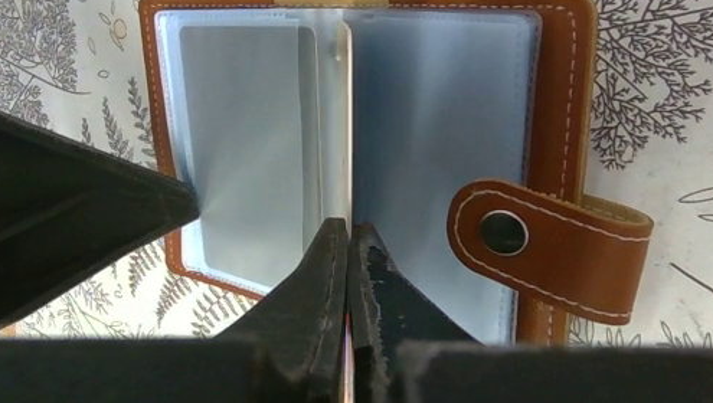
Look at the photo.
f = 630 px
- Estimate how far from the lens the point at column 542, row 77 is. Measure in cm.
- roughly 14.5 cm
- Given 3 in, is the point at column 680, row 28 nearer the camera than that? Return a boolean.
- false
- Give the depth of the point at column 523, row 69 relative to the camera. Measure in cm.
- roughly 14.3 cm
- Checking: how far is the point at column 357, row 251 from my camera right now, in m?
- roughly 0.122 m
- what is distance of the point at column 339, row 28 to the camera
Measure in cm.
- roughly 16.8 cm
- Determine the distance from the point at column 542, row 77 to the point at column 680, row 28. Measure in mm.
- roughly 31 mm
